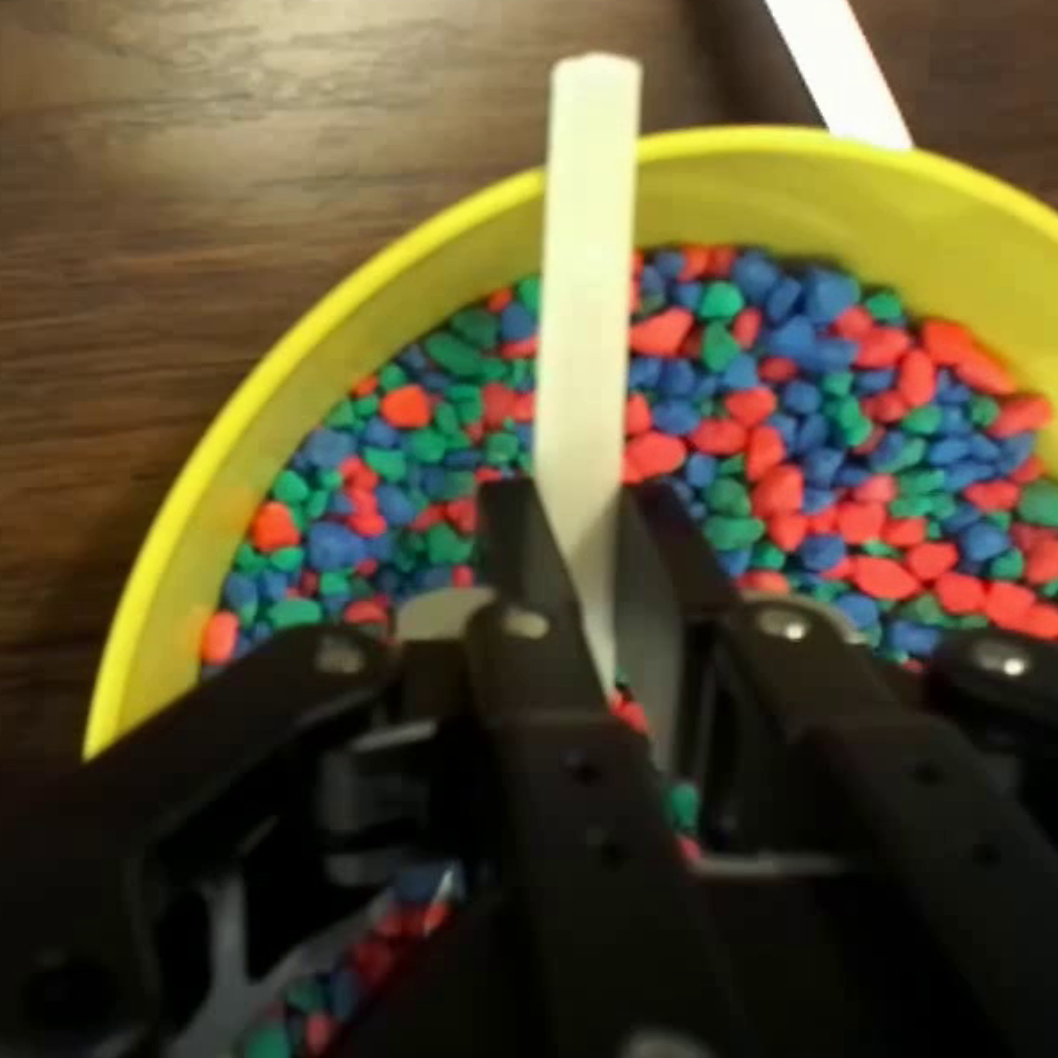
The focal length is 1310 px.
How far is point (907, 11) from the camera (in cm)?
24.0
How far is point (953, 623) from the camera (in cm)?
20.7
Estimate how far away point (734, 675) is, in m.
0.120
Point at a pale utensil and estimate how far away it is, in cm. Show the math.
Position in the image: (593, 256)
Edges: (535, 363), (628, 367)
Size in pixels = sqrt((628 - 535)^2 + (367 - 363)^2) = 93 px
True size: about 1.2 cm
Distance from the camera = focal length * true size / size in pixels = 1310 * 1.2 / 93 = 16.9 cm
